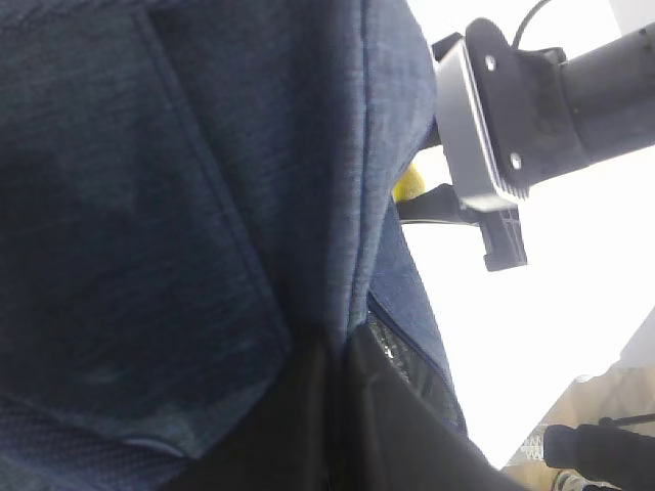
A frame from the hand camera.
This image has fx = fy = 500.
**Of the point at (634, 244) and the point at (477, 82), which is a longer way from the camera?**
The point at (634, 244)

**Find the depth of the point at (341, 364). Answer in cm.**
10.1 centimetres

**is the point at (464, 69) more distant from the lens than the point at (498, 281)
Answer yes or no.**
No

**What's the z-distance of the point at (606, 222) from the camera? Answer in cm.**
57.9 centimetres

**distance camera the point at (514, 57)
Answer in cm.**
20.4 centimetres

